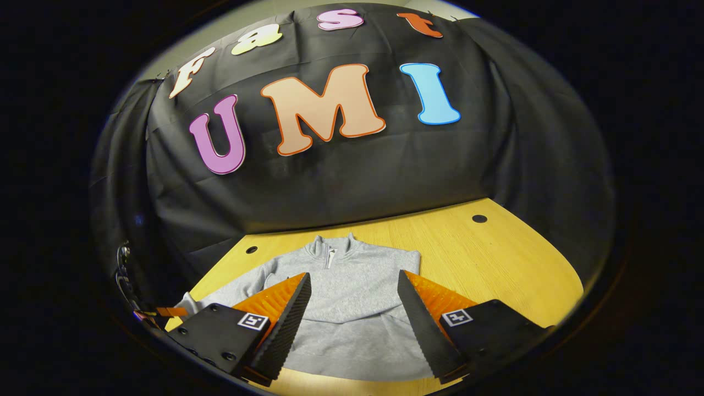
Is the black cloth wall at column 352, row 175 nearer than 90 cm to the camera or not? yes
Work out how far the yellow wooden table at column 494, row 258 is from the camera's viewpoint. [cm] approximately 30.9 cm
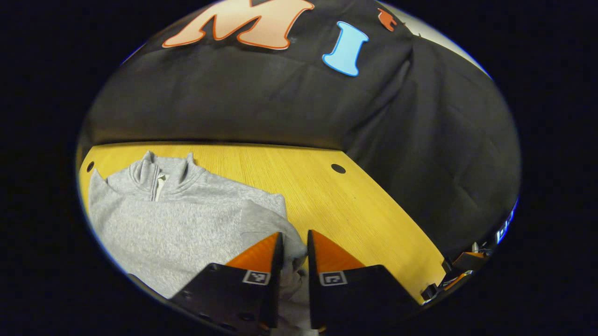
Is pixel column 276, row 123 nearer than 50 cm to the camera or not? yes
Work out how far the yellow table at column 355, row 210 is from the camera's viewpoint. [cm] approximately 32.1 cm
